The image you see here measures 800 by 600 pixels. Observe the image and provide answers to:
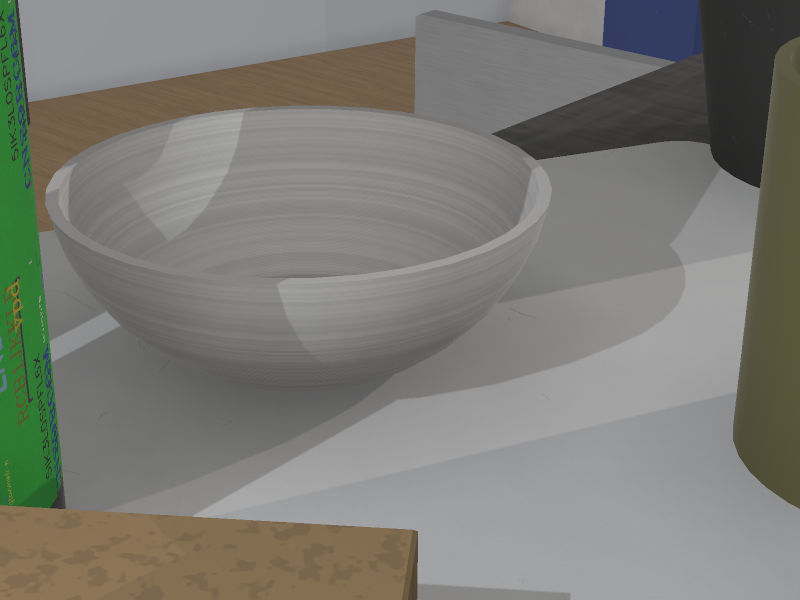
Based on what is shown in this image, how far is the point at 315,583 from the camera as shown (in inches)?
9.14

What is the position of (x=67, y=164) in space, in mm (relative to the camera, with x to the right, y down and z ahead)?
(-82, -33, 373)

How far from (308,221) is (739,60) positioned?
5.93 inches

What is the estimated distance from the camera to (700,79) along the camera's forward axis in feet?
1.964

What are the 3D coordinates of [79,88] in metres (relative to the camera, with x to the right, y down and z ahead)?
(-0.754, -0.497, 3.555)

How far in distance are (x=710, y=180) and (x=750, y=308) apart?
0.174 metres

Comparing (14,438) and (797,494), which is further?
(797,494)

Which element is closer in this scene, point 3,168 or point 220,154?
point 3,168

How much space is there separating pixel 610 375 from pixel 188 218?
0.396 ft

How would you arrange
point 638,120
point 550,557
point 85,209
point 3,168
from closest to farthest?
point 3,168, point 550,557, point 85,209, point 638,120

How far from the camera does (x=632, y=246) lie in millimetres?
438

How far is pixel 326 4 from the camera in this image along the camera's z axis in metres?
3.853

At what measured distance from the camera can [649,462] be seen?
0.329 meters

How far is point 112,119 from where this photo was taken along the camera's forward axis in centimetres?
338.4

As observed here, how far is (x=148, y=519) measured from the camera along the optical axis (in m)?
0.248

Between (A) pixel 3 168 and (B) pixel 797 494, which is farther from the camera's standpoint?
(B) pixel 797 494

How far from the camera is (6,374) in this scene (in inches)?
10.29

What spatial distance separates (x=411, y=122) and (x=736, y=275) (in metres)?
0.100

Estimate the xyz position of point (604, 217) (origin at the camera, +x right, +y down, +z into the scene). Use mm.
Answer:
(62, -25, 459)

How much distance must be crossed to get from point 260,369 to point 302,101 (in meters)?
3.226

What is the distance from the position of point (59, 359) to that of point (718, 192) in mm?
219

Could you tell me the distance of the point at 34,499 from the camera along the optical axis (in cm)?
27.6

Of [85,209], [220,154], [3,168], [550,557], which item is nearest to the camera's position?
[3,168]
